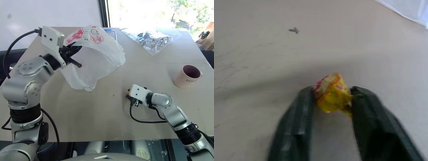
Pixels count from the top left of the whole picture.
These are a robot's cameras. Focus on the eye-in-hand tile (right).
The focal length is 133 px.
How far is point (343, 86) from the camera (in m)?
0.09
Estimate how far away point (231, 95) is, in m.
0.09
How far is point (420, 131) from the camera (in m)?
0.11
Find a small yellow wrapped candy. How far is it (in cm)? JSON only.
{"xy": [331, 93], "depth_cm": 8.8}
